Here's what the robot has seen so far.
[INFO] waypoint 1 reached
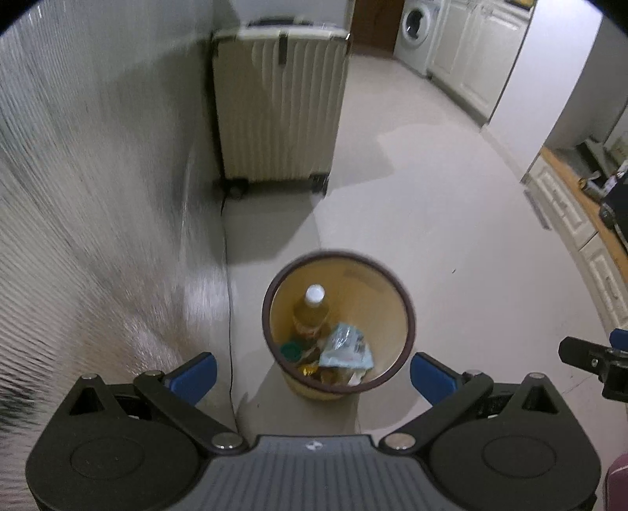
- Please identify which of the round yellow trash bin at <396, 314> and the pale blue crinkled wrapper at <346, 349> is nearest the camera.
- The round yellow trash bin
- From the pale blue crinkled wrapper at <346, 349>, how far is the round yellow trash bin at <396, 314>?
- 5.4 inches
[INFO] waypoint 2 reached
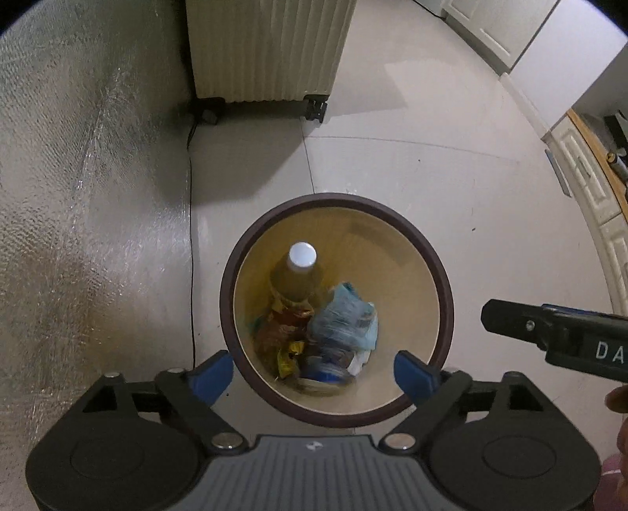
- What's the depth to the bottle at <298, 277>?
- 13.7 inches
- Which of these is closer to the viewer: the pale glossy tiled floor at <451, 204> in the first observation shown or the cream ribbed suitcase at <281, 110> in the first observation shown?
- The cream ribbed suitcase
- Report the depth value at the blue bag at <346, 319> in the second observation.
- 17.5 inches
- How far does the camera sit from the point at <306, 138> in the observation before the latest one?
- 30.5 inches
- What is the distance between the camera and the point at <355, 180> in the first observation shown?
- 40.2 inches
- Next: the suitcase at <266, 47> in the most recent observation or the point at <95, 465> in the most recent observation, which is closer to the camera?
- The point at <95, 465> in the most recent observation
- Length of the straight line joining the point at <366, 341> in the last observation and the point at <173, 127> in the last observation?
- 20.4 inches
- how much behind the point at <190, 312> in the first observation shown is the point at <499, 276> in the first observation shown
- 18.8 inches
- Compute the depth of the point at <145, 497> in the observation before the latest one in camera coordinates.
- 1.5 inches
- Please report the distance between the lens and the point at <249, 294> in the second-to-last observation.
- 29.6 inches
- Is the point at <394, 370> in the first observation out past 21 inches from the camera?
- No
